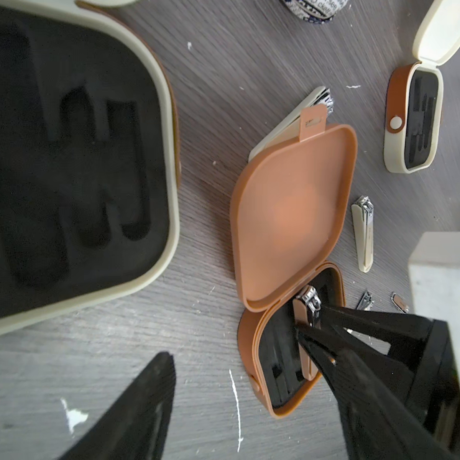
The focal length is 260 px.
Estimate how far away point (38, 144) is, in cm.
9.7
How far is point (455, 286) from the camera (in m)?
0.101
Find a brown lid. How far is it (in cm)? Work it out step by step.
Pixel: (293, 186)
Edge pixels: (235, 274), (353, 129)
Span in pixels = √((353 - 235)² + (274 - 129)²) = 187 px
Actual span ≈ 11.0 cm
Depth = focal length · actual span / span in pixels = 260 · 11.0 / 187 = 15.3 cm
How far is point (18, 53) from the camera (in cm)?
8.8
